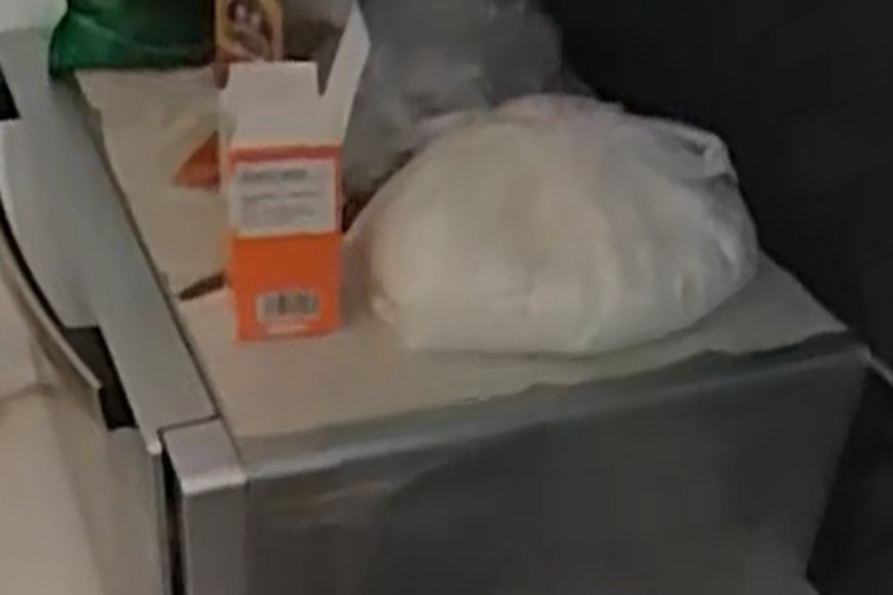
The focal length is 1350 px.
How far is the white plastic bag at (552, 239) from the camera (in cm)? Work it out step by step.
Edges: (348, 234), (756, 234)
Actual span ≈ 18.8 cm
Span in pixels = 756 − 348 = 408 px
Distance = focal length × actual span ÷ span in pixels = 1350 × 18.8 ÷ 408 = 62.2 cm
